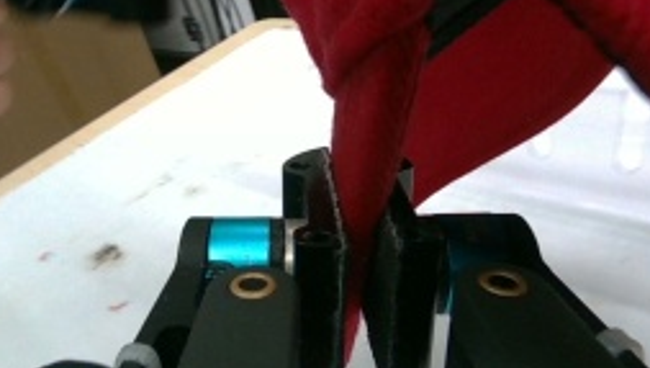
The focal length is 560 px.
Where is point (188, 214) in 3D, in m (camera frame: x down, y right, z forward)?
(0.021, -0.092, 0.372)

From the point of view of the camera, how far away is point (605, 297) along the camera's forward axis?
0.801ft

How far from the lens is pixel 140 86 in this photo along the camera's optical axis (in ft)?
6.384

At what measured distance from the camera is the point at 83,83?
1.814m

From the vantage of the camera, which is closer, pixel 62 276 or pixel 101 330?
pixel 101 330

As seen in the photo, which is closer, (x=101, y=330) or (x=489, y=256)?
(x=489, y=256)

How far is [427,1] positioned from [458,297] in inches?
1.44

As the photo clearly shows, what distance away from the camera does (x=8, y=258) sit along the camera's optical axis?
15.01 inches

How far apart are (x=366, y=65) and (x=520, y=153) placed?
28.1 cm

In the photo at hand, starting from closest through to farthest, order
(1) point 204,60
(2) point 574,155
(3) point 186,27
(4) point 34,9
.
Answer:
(4) point 34,9
(2) point 574,155
(1) point 204,60
(3) point 186,27

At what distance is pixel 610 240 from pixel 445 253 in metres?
0.217

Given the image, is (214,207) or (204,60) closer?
(214,207)

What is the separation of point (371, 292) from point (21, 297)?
1.062 feet

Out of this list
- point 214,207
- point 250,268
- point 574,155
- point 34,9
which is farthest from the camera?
point 214,207

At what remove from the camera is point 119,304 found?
0.314 meters

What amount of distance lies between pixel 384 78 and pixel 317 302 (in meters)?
0.034

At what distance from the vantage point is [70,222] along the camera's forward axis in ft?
1.319

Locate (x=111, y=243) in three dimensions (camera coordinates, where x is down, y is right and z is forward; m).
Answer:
(0.040, -0.143, 0.366)

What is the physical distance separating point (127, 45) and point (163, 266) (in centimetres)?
173.7

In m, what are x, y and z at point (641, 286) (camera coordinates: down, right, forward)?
(0.043, 0.132, 0.244)

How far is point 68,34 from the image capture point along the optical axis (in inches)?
68.33

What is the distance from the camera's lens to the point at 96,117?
1.869 meters

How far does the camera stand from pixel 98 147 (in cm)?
49.7
